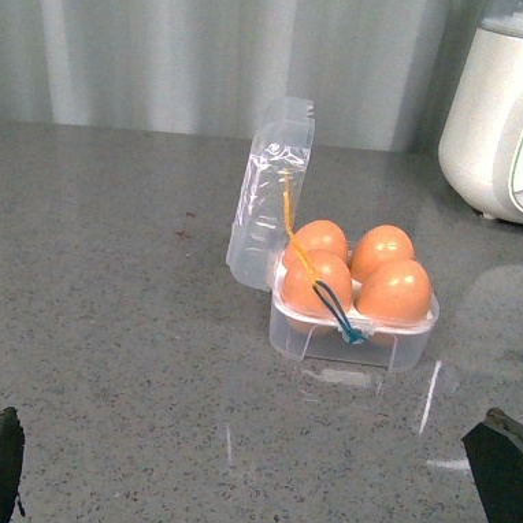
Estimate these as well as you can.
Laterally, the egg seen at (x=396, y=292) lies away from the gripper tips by 4.2 inches to the right.
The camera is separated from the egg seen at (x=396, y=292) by 12.3 inches.
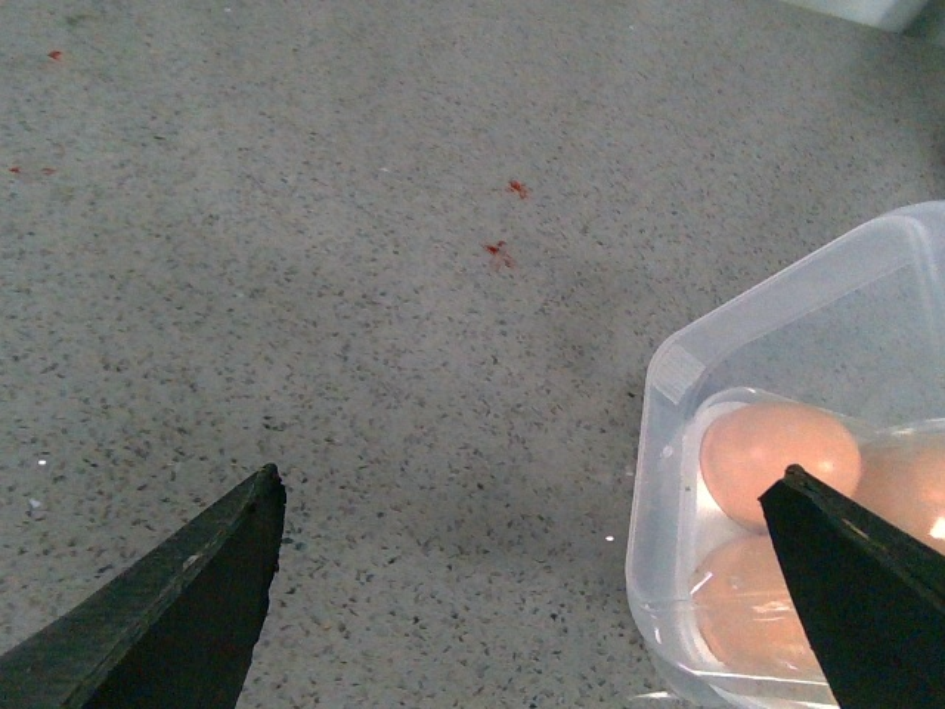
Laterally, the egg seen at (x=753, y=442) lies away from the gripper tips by 2.9 inches to the right.
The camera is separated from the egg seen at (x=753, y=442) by 6.7 inches.
